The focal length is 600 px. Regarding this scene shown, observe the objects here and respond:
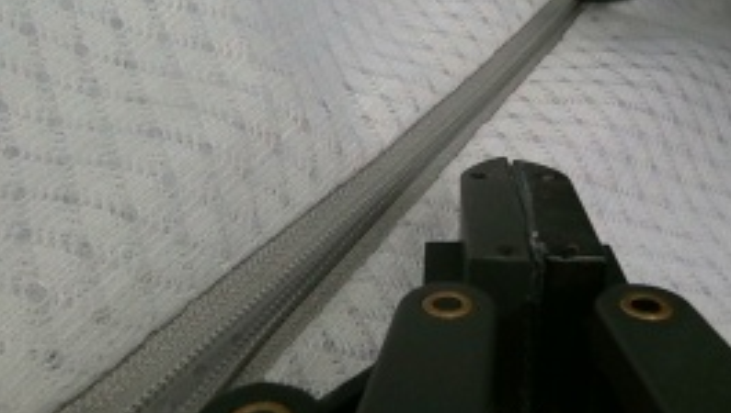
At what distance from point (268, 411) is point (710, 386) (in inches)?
1.70

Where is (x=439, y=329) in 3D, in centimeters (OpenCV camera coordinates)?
(0.9, 1.4, 6.7)

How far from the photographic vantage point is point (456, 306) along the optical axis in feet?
0.24

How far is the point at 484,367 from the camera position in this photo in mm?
61

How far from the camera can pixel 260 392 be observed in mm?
62

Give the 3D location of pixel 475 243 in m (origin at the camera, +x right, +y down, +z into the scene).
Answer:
(0.015, 0.005, 0.080)

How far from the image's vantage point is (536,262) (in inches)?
3.01

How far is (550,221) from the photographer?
0.08 m

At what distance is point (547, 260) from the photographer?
7.4 centimetres

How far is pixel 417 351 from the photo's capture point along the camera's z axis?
0.06 m

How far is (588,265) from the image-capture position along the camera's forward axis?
0.240 ft

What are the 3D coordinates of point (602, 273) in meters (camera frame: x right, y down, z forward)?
(0.030, 0.009, 0.073)

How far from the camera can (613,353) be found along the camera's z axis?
0.204ft
